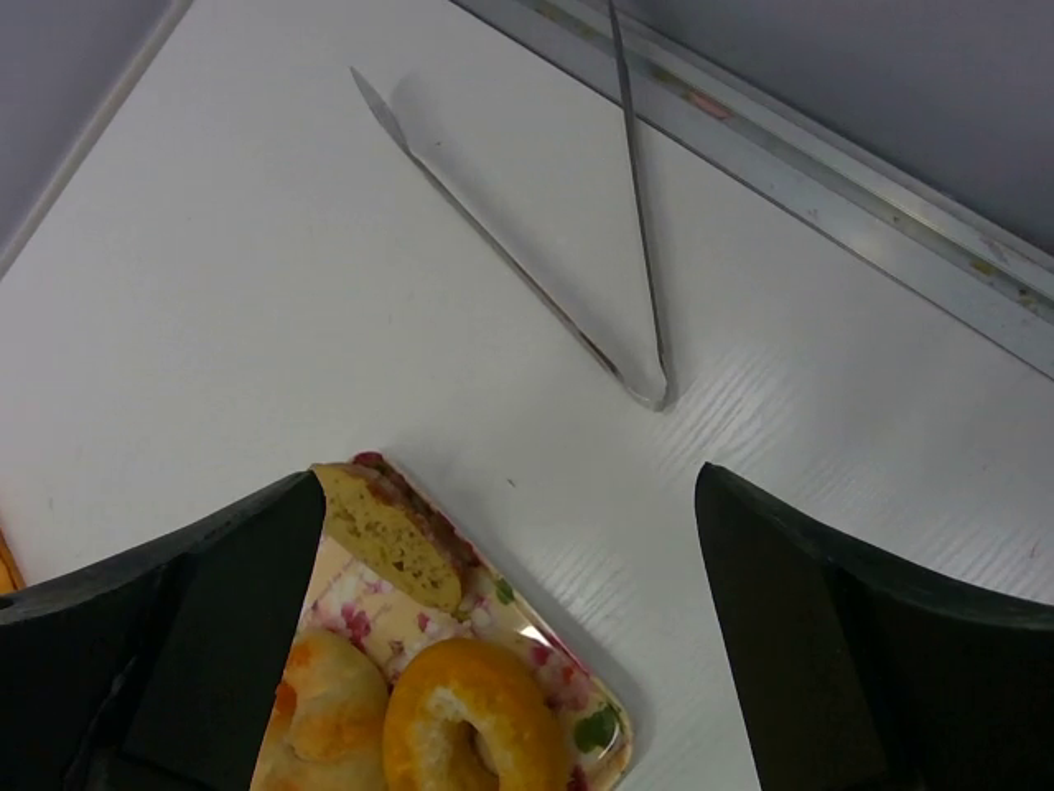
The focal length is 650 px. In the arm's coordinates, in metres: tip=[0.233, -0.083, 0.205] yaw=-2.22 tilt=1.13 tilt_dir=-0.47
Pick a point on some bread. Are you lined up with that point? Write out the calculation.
Bread: at (379, 518)
Going straight down, the gripper lands at: (662, 517)
Gap right in the picture ≈ -0.132 m
Gap up in the picture ≈ 0.002 m
Picture right, in the arm's axes = (cos(yaw), sin(yaw)) = (cos(-2.22), sin(-2.22)) = (-0.605, -0.797)
Picture up, in the arm's axes = (-sin(yaw), cos(yaw)) = (0.797, -0.605)
Move = gap right × picture right + gap up × picture up = -0.132 × (-0.605, -0.797) + 0.002 × (0.797, -0.605) = (0.081, 0.104) m
Target = tip + move = (0.233, -0.083) + (0.081, 0.104) = (0.314, 0.021) m
Distance to move = √(0.081² + 0.104²) = 0.132 m
Lined up (within 0.02 m)? 0.132 ≥ 0.02, so no
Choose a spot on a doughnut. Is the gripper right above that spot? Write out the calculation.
Doughnut: at (463, 688)
Going straight down, the gripper lands at: (662, 517)
Gap right in the picture ≈ -0.088 m
Gap up in the picture ≈ -0.076 m
Picture right, in the arm's axes = (cos(yaw), sin(yaw)) = (cos(-2.22), sin(-2.22)) = (-0.605, -0.797)
Picture up, in the arm's axes = (-sin(yaw), cos(yaw)) = (0.797, -0.605)
Move = gap right × picture right + gap up × picture up = -0.088 × (-0.605, -0.797) + (-0.076) × (0.797, -0.605) = (-0.007, 0.116) m
Target = tip + move = (0.233, -0.083) + (-0.007, 0.116) = (0.226, 0.033) m
Distance to move = √((-0.007)² + 0.116²) = 0.116 m
Lined up (within 0.02 m)? 0.116 ≥ 0.02, so no
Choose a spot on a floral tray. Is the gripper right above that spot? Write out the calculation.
Floral tray: at (353, 602)
Going straight down, the gripper lands at: (662, 517)
Gap right in the picture ≈ -0.175 m
Gap up in the picture ≈ -0.041 m
Picture right, in the arm's axes = (cos(yaw), sin(yaw)) = (cos(-2.22), sin(-2.22)) = (-0.605, -0.797)
Picture up, in the arm's axes = (-sin(yaw), cos(yaw)) = (0.797, -0.605)
Move = gap right × picture right + gap up × picture up = -0.175 × (-0.605, -0.797) + (-0.041) × (0.797, -0.605) = (0.073, 0.164) m
Target = tip + move = (0.233, -0.083) + (0.073, 0.164) = (0.306, 0.081) m
Distance to move = √(0.073² + 0.164²) = 0.180 m
Lined up (within 0.02 m)? 0.180 ≥ 0.02, so no
